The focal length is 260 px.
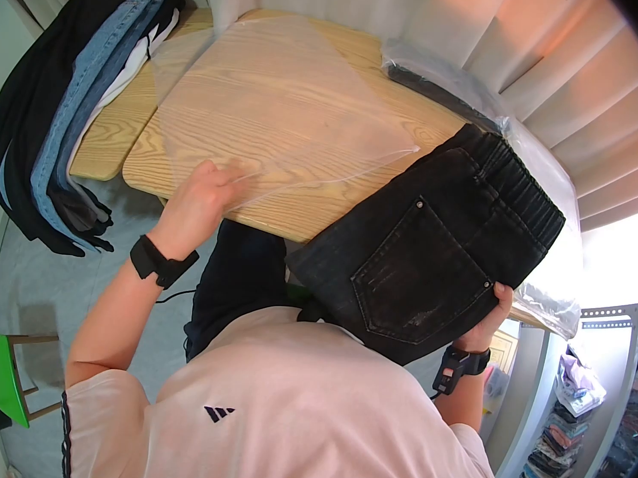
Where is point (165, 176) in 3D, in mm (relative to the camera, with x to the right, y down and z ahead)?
(-234, -100, 349)

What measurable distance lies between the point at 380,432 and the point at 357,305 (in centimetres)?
16.1

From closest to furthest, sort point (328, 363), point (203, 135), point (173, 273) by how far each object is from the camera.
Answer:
point (328, 363) → point (173, 273) → point (203, 135)

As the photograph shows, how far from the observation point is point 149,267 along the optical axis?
238mm

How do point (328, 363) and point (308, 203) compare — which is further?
point (308, 203)

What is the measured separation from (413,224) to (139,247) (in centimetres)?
30.2

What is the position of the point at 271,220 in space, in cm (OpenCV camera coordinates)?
(-6.5, -2.6, 36.3)

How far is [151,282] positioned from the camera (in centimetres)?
24.6

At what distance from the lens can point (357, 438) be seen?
15.6 centimetres

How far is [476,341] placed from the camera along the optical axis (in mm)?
294

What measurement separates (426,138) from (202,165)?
1.307 ft

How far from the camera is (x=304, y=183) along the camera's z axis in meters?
0.384

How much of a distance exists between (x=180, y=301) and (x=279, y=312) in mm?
744

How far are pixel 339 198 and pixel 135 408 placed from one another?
1.211 feet

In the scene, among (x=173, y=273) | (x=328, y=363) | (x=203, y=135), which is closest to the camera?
(x=328, y=363)

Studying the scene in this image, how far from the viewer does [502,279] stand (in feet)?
0.876

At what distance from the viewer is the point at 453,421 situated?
0.927 ft

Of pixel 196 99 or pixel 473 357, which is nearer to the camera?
pixel 473 357

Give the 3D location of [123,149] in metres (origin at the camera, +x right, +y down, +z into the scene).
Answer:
(-0.344, -0.167, 0.355)

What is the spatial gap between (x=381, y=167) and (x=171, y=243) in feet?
1.079

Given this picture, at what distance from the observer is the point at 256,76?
1.402ft

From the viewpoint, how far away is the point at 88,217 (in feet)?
1.384
